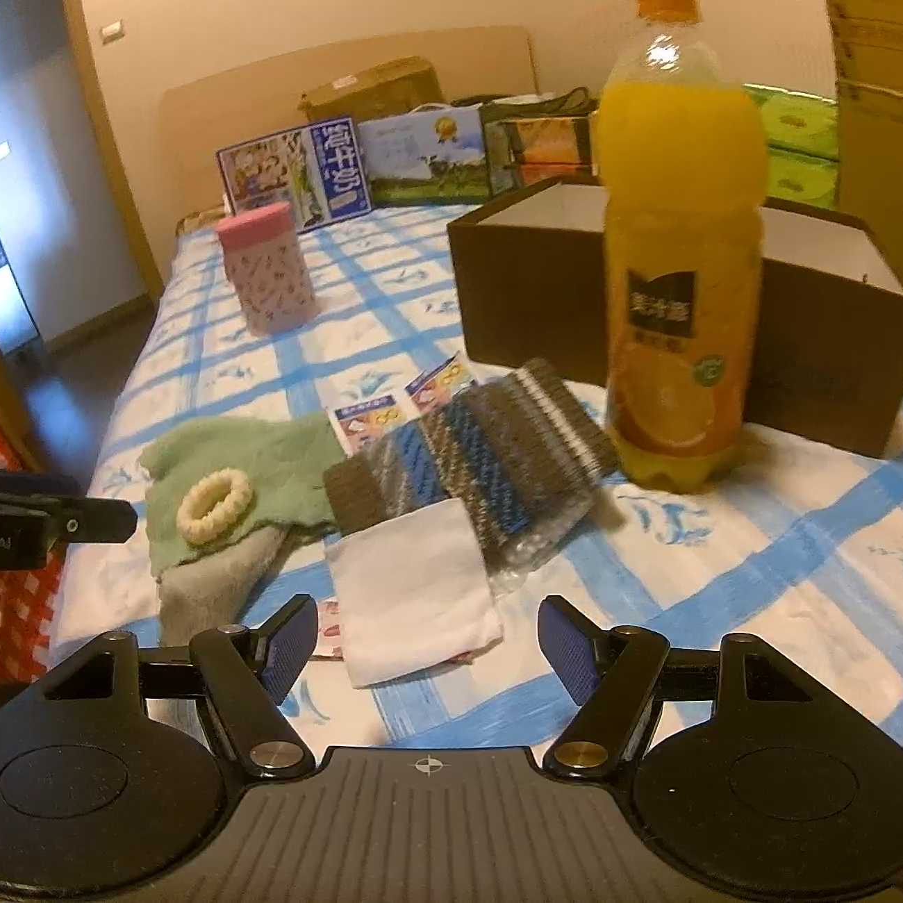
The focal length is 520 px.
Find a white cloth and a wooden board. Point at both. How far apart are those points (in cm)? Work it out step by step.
White cloth: pixel (415, 603), depth ≈ 23.9 cm
Wooden board: pixel (246, 101), depth ≈ 128.3 cm
Gap across the image ≈ 141.6 cm
Depth gap = 128.3 - 23.9 = 104.4 cm
Total distance = √(gap across the image² + depth gap²) = √(141.6² + 104.4²) = 175.9 cm
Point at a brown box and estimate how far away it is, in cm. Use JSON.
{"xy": [388, 89], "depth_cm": 125.7}
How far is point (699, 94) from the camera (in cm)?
15.3
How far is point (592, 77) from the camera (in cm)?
126.0
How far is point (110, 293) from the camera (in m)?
2.40
